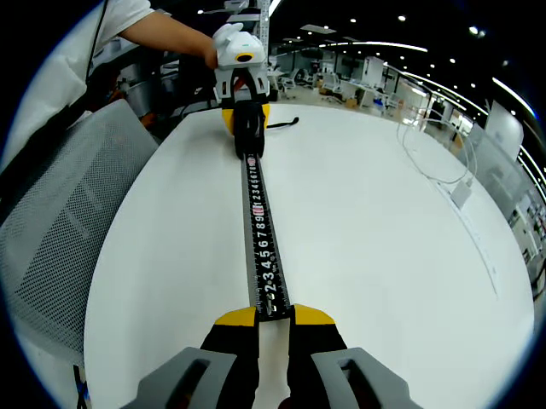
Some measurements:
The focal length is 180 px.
the tape measure @ (264, 267) span across - 27 millimetres.
